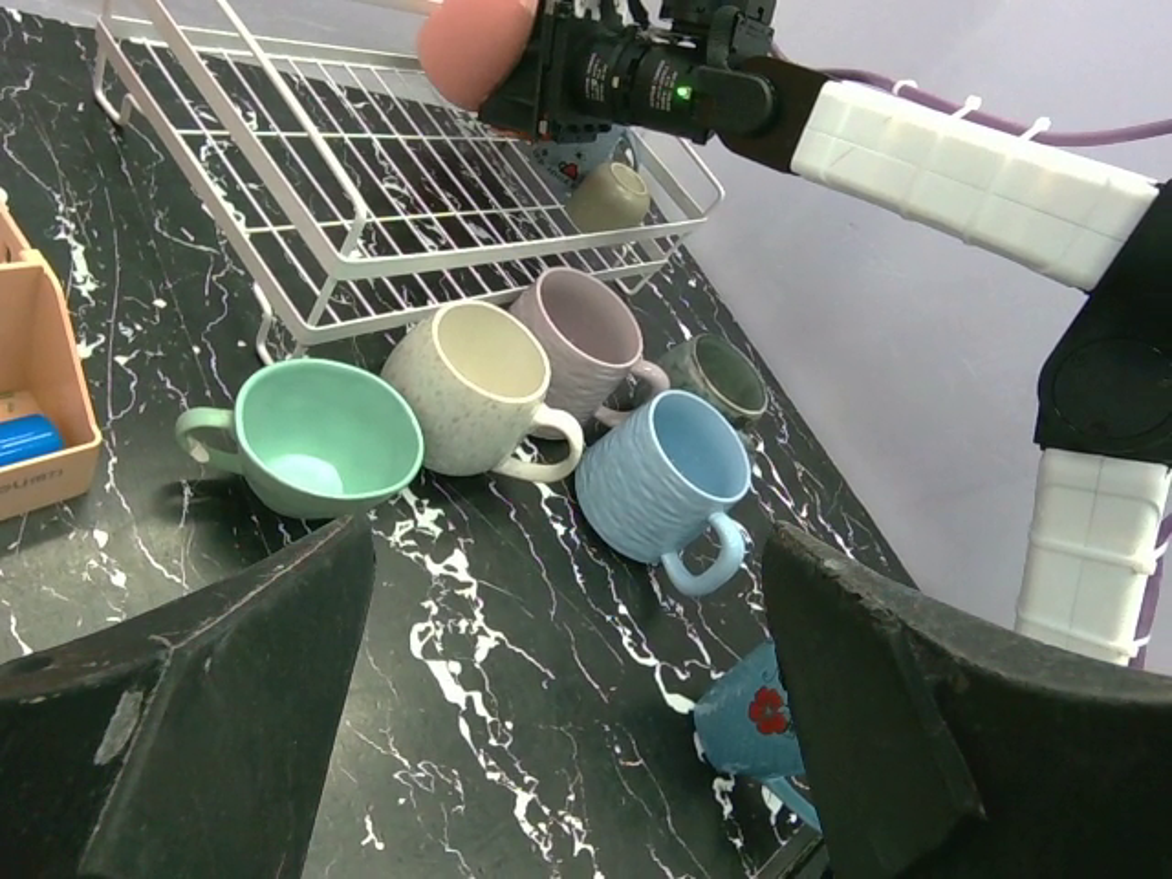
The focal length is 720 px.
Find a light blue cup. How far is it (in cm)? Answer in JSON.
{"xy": [661, 480], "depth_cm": 46.2}
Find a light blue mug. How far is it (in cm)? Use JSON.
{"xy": [742, 718], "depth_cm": 42.0}
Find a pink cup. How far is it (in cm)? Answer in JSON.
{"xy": [473, 41], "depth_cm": 55.2}
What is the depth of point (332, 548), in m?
0.12
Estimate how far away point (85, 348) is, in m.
0.37
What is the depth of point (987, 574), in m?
0.70
